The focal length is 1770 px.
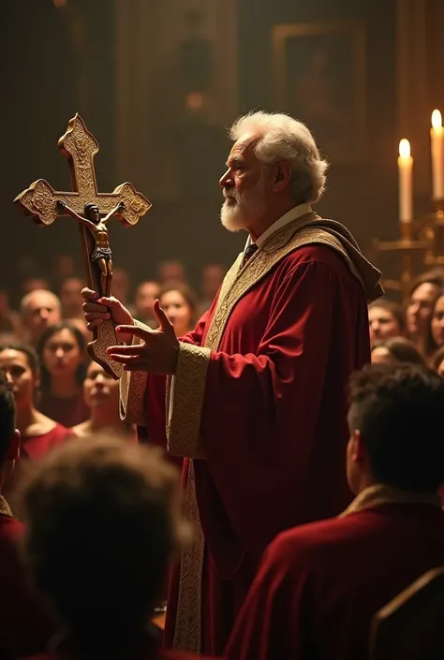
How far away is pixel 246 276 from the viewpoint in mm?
6583

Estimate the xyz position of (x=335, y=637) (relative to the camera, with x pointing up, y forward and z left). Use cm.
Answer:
(-65, 373, -24)

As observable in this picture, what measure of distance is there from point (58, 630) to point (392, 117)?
809 inches

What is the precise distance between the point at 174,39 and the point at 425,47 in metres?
3.82

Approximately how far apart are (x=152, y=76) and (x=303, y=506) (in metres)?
19.5

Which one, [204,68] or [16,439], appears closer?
[16,439]

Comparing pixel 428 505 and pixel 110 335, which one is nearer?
pixel 428 505

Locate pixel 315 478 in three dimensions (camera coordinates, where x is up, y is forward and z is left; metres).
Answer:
(-0.50, 5.97, -0.31)

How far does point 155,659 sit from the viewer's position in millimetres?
2887

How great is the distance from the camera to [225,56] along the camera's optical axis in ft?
80.9

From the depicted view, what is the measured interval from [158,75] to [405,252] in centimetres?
1345

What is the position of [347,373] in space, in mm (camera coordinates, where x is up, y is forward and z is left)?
(-148, 6070, -432)

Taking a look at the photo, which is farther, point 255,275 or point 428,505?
point 255,275

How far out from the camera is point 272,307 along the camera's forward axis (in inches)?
244

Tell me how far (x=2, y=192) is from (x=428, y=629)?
2200cm

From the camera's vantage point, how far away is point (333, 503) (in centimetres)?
598

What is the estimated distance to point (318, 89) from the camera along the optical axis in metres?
24.2

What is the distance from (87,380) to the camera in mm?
11258

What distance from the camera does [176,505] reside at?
9.75ft

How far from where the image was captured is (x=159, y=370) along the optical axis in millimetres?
5648

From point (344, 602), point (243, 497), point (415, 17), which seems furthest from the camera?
point (415, 17)

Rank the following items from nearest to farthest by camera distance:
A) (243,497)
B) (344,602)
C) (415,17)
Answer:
(344,602) → (243,497) → (415,17)

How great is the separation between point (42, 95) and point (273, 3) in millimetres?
3531
